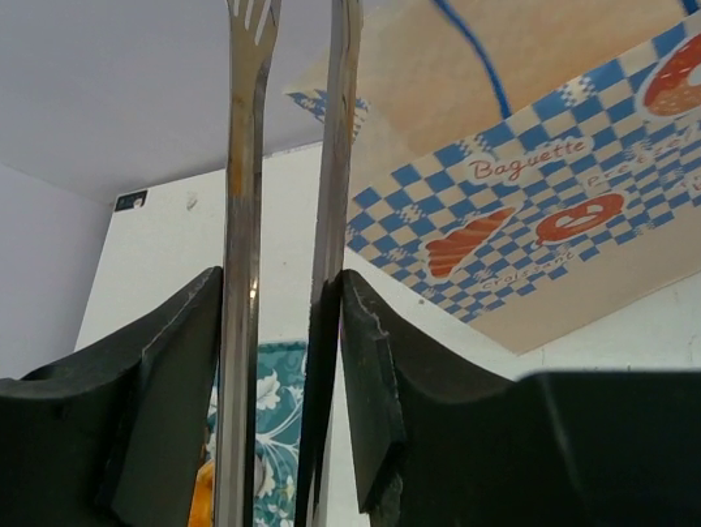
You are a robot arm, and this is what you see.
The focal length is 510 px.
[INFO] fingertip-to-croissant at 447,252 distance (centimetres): 17.0
